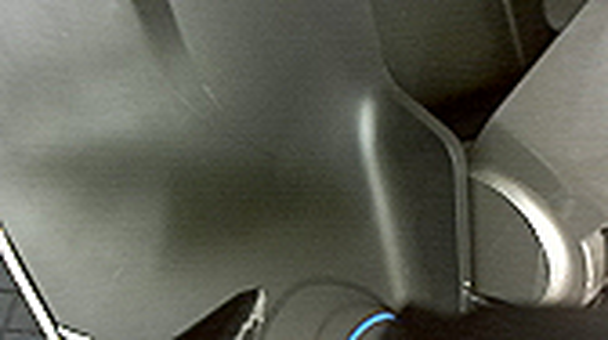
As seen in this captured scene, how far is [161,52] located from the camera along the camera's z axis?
0.522 ft

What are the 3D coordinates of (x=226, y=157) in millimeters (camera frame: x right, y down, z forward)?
(-40, -12, 174)

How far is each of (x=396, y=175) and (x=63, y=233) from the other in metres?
0.18

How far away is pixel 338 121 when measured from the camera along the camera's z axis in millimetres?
201

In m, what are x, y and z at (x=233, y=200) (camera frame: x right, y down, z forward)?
(-0.036, 0.012, 0.177)

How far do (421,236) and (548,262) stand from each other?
2.71 inches

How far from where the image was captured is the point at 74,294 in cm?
14.6

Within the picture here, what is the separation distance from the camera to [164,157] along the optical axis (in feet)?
0.53

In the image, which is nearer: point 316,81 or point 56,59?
point 56,59

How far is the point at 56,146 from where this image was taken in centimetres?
14.1

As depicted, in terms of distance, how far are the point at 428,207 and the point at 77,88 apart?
20.1 centimetres

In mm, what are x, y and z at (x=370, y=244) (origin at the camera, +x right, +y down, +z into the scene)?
(48, 44, 219)

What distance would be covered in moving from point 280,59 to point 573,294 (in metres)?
0.21

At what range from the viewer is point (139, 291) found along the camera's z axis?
159 mm

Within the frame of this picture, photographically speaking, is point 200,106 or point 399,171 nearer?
point 200,106

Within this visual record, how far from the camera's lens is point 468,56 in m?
0.29

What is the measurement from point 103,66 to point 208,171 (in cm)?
6.8

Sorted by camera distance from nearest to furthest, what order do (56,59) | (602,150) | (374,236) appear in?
(56,59), (602,150), (374,236)

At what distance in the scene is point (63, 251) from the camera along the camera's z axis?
0.472 ft

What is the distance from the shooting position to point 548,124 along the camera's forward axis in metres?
0.18

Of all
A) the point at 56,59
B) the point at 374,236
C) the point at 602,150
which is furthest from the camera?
the point at 374,236

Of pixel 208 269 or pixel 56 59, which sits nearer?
pixel 56 59

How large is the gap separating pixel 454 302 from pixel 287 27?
0.699 feet
